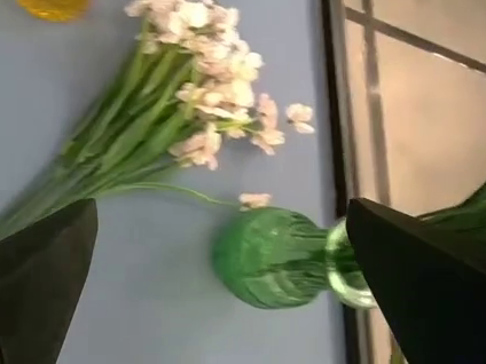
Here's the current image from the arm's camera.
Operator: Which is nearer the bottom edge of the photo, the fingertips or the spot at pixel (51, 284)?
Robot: The spot at pixel (51, 284).
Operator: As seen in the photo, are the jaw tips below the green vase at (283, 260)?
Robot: No.
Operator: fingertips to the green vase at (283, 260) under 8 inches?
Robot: Yes.
